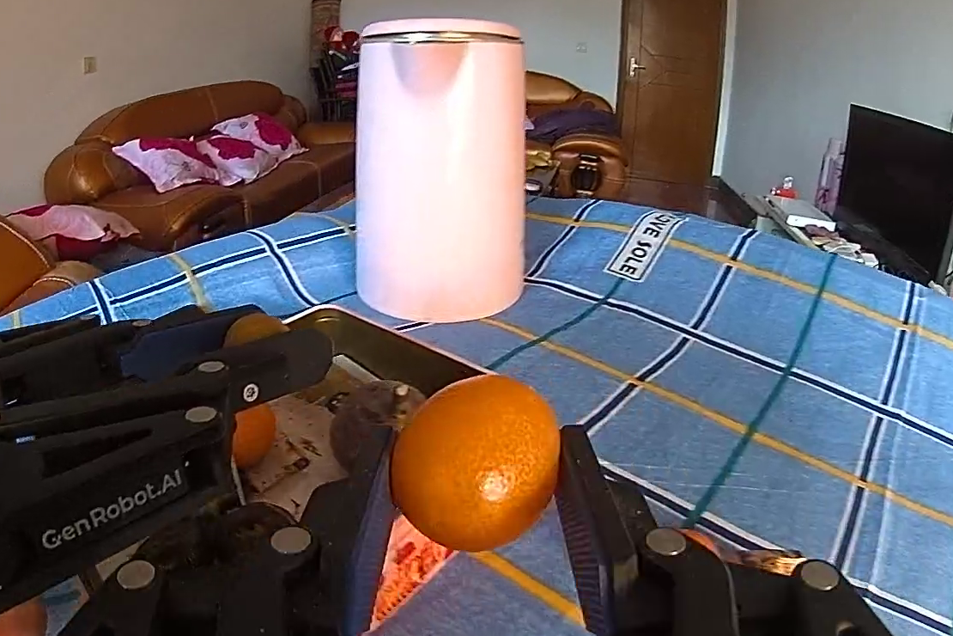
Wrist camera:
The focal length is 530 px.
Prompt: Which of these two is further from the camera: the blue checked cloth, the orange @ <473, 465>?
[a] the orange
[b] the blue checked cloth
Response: [b]

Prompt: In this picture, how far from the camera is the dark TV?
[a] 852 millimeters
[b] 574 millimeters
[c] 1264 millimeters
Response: [c]

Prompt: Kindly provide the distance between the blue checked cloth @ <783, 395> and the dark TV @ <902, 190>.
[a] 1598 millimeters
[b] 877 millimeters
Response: [a]

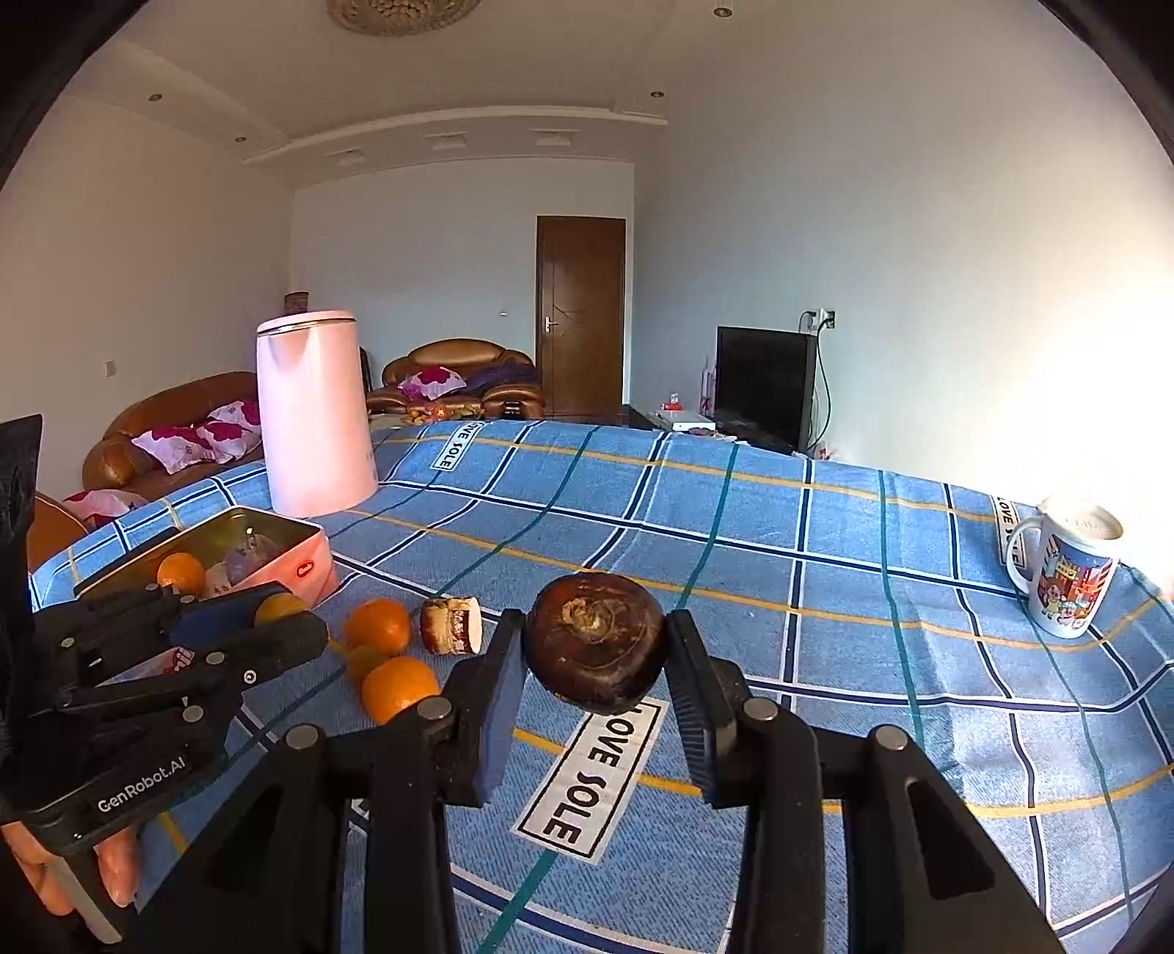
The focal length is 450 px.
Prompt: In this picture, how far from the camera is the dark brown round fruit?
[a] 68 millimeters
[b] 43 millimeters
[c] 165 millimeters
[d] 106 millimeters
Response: [d]

